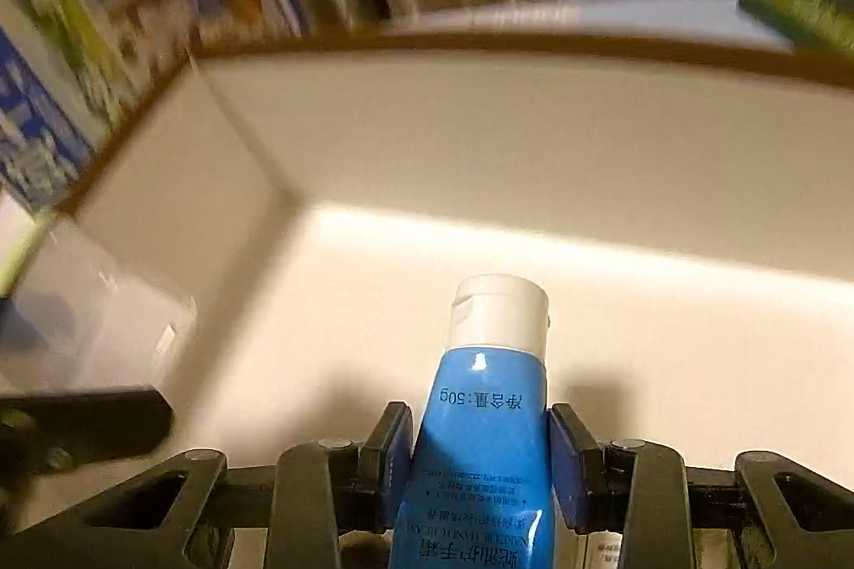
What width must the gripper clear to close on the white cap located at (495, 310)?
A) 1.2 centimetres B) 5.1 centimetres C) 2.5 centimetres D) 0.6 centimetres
C
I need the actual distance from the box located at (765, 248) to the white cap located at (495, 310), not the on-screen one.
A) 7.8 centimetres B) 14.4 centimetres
B
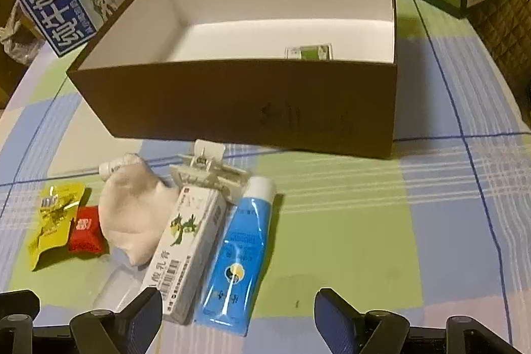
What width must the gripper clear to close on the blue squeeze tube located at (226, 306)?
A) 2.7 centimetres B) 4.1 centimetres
B
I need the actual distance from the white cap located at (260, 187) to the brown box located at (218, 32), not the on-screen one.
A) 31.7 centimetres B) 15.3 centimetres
A
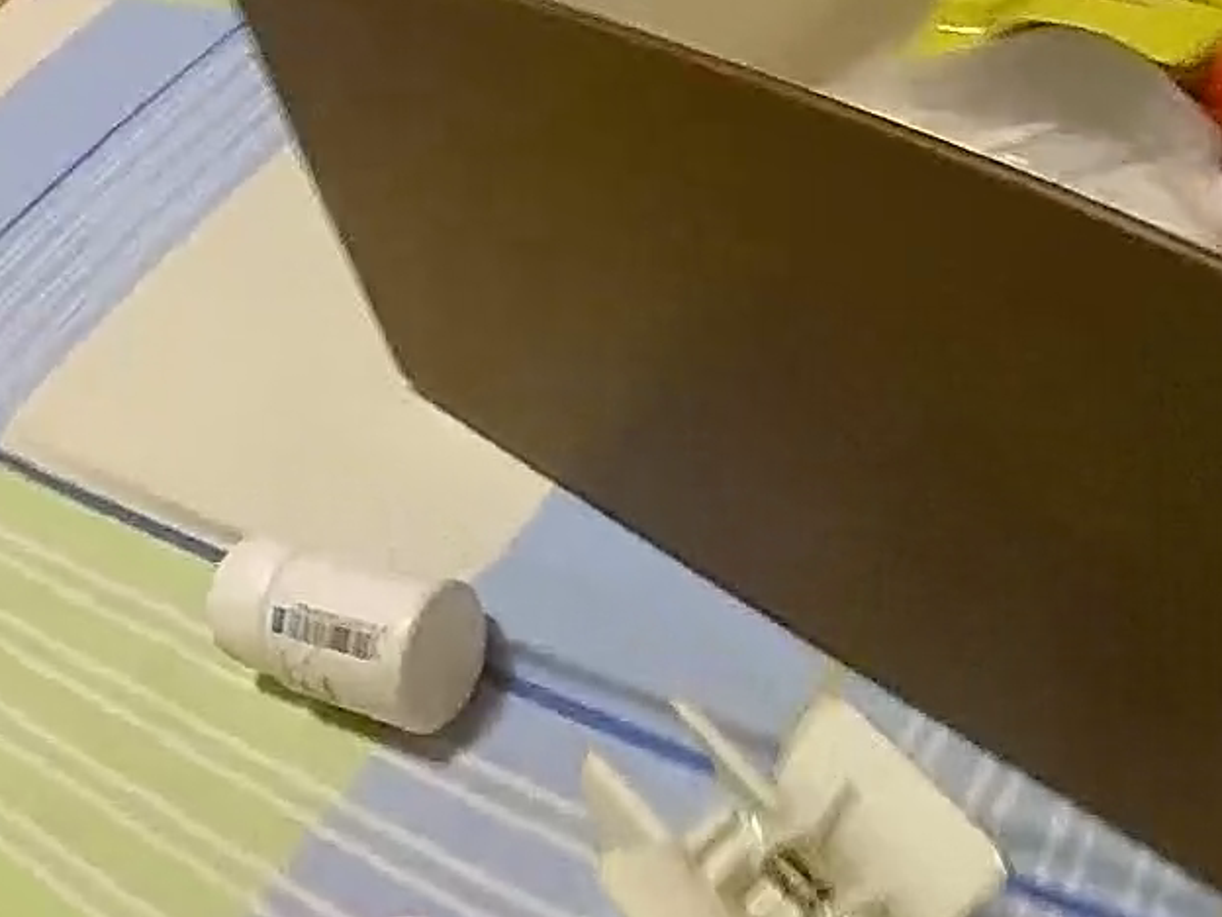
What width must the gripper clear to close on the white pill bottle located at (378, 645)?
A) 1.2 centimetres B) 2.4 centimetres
B
